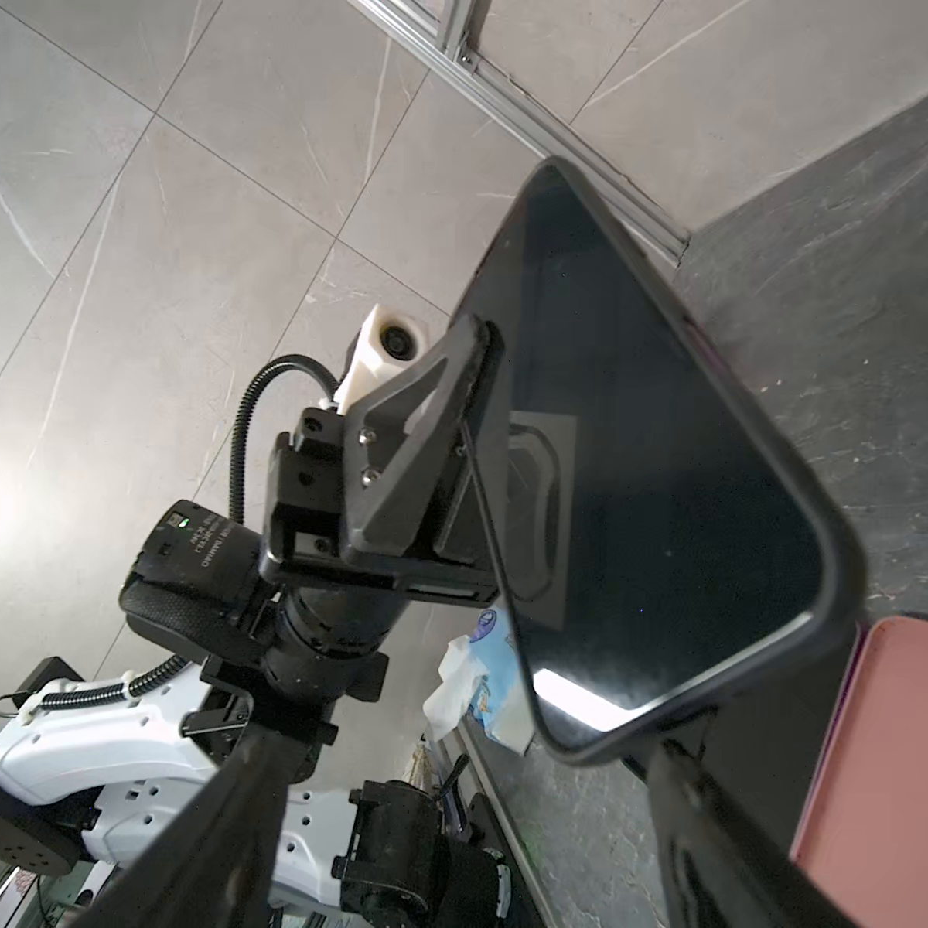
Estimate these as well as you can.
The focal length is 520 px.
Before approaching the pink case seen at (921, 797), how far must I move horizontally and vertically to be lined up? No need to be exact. 8 in to the right, 6 in down
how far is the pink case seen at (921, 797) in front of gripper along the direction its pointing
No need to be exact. about 3 in
